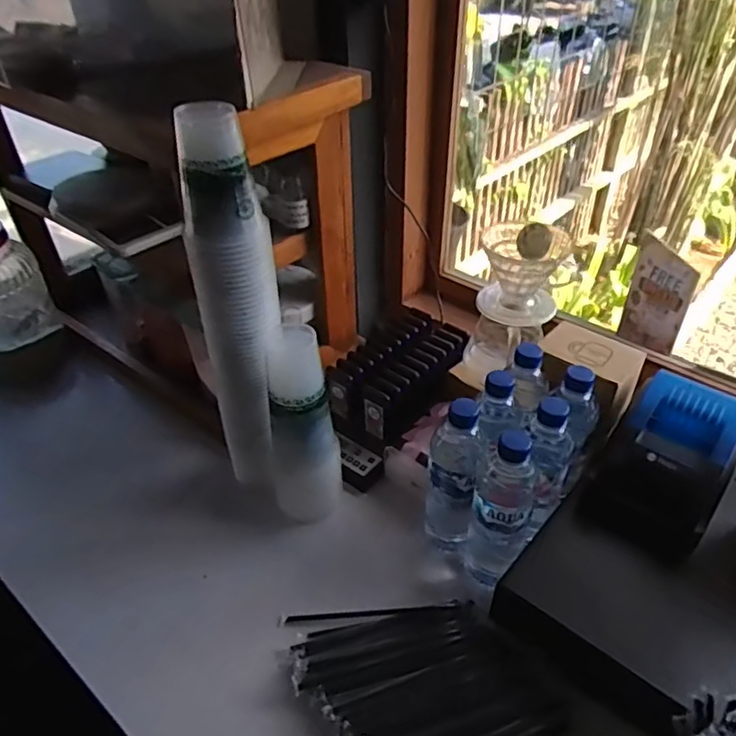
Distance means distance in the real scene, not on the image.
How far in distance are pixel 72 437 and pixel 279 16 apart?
2.388 ft

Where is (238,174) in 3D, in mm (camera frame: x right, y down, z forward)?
(-120, -179, 566)

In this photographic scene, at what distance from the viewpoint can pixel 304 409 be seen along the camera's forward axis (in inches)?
26.06

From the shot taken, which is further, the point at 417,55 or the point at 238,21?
the point at 417,55

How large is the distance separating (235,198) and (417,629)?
1.602 feet

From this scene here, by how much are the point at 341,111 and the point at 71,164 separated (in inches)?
21.25

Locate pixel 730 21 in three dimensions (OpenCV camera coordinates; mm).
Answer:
(1359, -1291, 2239)

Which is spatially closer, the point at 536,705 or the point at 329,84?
the point at 536,705

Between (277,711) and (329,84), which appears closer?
(277,711)

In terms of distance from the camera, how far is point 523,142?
244.5 centimetres

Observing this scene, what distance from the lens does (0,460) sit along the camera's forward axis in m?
0.945

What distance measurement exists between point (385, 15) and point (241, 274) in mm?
427

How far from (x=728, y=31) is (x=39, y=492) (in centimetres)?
273.3

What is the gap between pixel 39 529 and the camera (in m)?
0.988

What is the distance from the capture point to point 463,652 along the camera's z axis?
0.616 m

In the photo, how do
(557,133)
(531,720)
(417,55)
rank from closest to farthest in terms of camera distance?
(531,720), (417,55), (557,133)

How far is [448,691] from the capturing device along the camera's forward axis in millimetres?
587

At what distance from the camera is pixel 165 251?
0.944 metres

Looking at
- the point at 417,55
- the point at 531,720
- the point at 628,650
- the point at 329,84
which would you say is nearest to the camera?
the point at 531,720

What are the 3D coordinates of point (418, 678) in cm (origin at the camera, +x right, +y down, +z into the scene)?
(5.3, 32.1, 59.3)

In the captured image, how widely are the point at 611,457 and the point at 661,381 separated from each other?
0.109m

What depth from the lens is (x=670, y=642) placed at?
24.61 inches

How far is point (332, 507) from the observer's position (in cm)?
76.8
